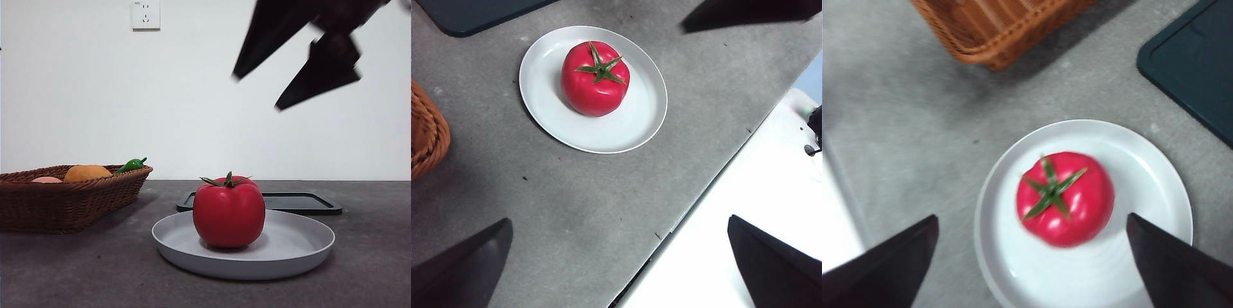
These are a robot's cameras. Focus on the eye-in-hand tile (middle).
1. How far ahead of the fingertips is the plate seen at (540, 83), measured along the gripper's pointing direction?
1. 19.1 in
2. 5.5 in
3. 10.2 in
3
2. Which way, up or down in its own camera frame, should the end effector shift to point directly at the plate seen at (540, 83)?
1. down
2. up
2
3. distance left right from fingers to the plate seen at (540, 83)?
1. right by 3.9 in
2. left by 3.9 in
2
